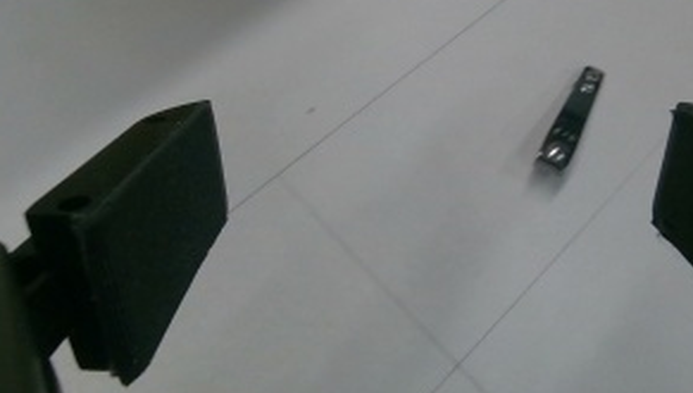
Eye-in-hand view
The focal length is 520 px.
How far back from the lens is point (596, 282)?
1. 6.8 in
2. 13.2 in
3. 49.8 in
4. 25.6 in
1
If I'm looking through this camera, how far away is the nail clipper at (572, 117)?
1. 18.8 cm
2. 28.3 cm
1
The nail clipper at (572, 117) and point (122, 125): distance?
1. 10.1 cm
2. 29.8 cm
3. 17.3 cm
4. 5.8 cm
3
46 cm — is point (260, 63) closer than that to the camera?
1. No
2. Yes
2
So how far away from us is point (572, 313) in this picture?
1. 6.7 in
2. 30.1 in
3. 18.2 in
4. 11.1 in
1
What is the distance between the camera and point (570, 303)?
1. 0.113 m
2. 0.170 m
2
